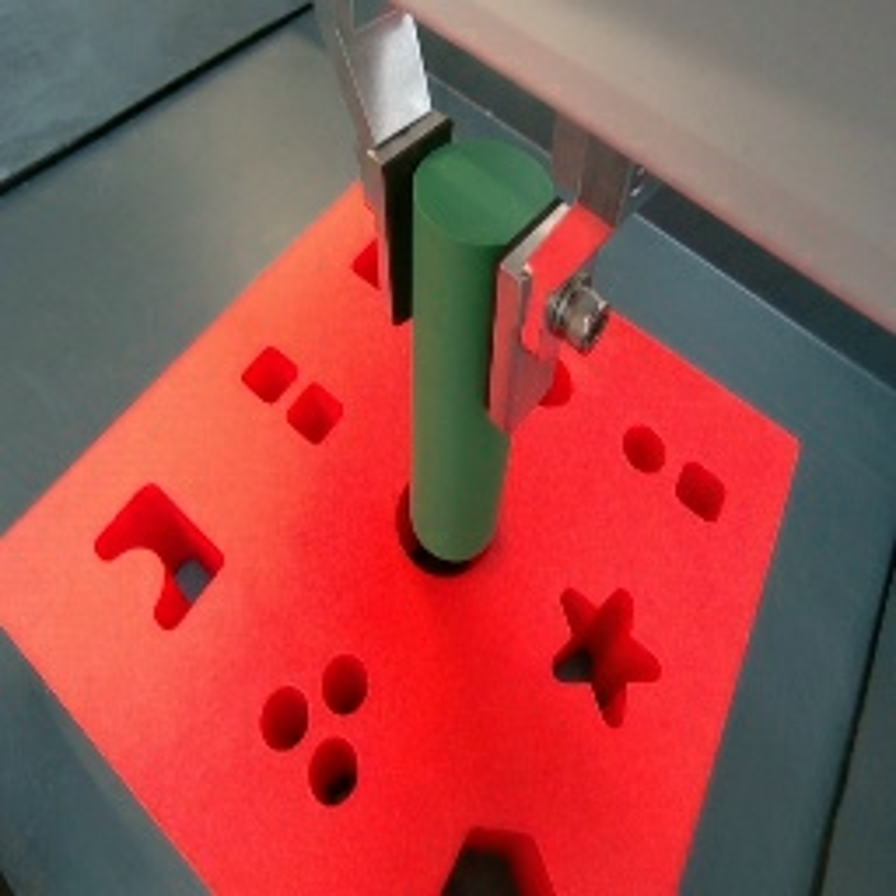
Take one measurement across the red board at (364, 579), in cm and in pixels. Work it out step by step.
Real size: about 23.6 cm
Edges: (92, 452), (717, 744)
Size in the image = sqrt((717 - 92)^2 + (744 - 452)^2) = 690 px
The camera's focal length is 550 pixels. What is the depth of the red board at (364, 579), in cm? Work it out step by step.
Depth = focal length * real size / size in the image = 550 * 23.6 / 690 = 18.8 cm
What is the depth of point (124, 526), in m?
0.20
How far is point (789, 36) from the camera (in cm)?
5.5
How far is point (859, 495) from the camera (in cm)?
28.4
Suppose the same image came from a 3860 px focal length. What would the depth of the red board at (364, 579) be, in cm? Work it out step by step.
Depth = focal length * real size / size in the image = 3860 * 23.6 / 690 = 132.0 cm
